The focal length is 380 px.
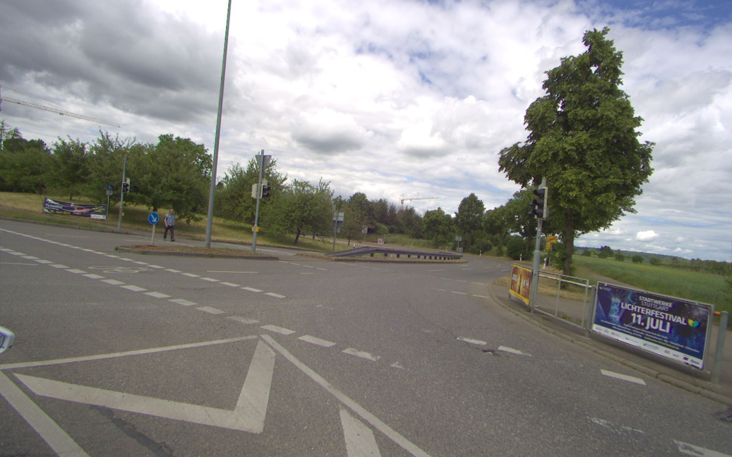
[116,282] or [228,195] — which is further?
[228,195]

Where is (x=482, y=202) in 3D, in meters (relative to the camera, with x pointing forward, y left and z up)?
(75.47, -23.00, 7.00)

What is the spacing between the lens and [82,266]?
887 cm

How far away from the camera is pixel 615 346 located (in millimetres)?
6910

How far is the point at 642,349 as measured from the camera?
6.10m

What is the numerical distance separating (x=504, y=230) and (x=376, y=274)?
175ft

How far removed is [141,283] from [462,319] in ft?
21.8

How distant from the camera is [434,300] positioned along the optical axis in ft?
32.4

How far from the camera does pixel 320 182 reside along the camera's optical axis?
51.5 meters

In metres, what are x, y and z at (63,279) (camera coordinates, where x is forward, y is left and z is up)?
(7.20, 5.82, -0.75)

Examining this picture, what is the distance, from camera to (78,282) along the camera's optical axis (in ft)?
23.4

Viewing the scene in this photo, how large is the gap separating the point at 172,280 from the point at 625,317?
9.08 m

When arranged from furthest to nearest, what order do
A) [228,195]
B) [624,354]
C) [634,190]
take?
[228,195] → [634,190] → [624,354]

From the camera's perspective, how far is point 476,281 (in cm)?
1705

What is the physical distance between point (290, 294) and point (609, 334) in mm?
6331

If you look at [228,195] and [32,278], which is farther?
[228,195]

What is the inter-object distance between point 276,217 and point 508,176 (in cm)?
2108

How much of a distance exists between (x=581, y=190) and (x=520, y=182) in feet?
16.6

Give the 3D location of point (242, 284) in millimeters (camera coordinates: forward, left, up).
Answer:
(9112, 3031, -1068)

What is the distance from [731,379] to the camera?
18.7ft

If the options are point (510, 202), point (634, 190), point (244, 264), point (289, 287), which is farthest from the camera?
point (510, 202)

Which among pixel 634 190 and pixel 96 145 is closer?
pixel 634 190

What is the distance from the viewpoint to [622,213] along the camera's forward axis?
992 inches
